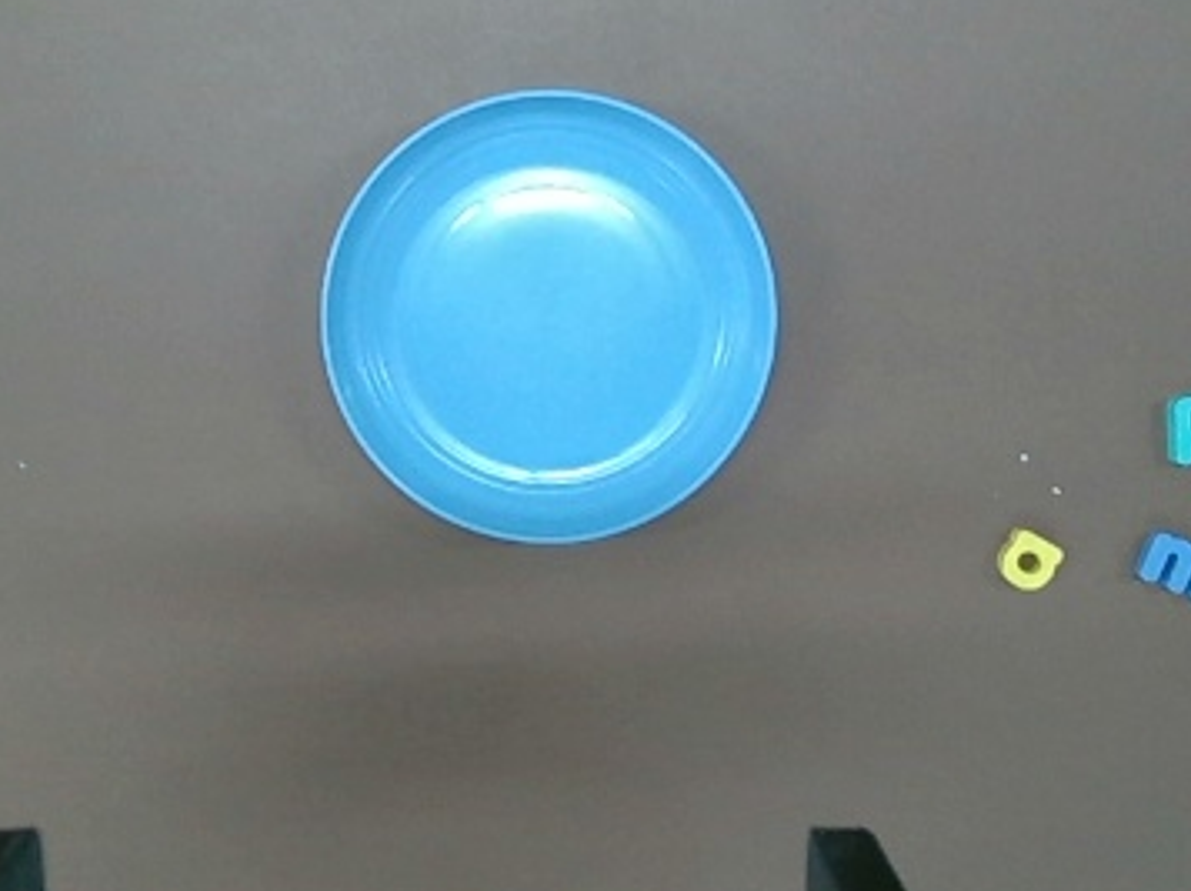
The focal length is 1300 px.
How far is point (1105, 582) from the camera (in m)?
0.60
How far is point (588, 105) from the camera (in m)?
0.56
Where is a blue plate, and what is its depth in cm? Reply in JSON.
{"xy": [548, 285], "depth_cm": 57.8}
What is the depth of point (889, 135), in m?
0.58
